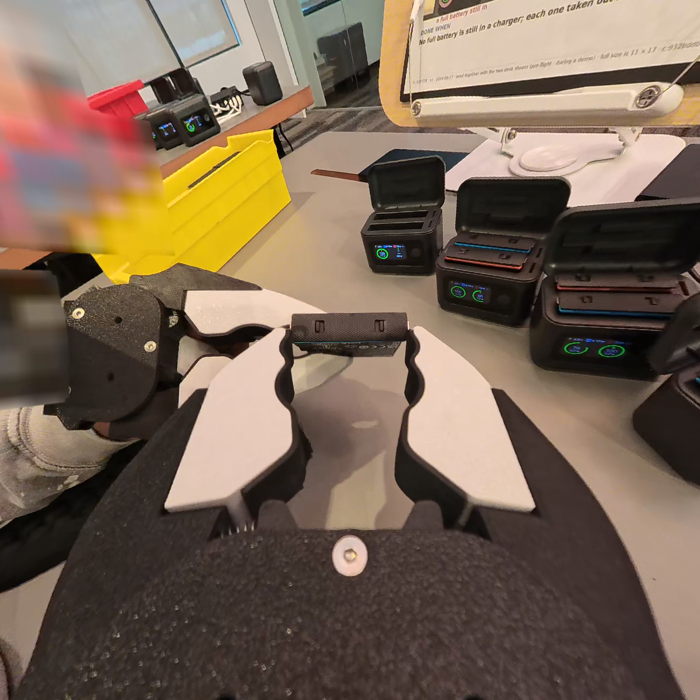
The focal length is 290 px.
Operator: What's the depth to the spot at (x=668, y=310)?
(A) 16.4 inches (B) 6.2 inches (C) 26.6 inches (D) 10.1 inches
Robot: B
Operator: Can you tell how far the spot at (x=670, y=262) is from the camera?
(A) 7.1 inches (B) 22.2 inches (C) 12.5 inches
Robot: A
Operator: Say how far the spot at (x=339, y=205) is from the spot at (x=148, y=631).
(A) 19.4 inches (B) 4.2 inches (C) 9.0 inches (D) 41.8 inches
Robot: A
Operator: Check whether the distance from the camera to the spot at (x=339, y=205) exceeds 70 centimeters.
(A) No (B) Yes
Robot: A
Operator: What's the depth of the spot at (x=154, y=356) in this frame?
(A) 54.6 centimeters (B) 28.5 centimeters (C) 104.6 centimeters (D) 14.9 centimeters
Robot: D
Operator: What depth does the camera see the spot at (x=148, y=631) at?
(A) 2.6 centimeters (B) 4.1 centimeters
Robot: B
